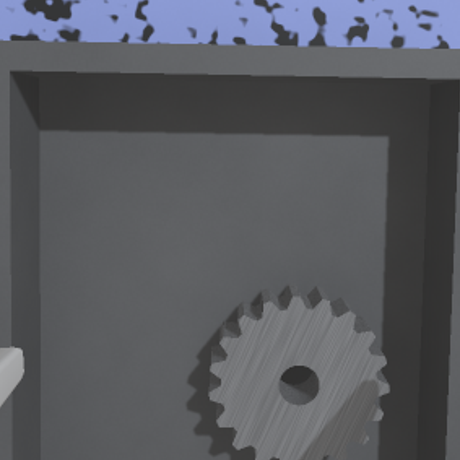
The gear at (309,403) lies at roughly 17.4 cm from the camera.
The displacement from the fingertips to the tray at (216,223) in the end-effector frame is 1.1 cm to the left, 2.0 cm up and 5.0 cm forward.
In the photo, the gear at (309,403) is found to the right of the gripper.
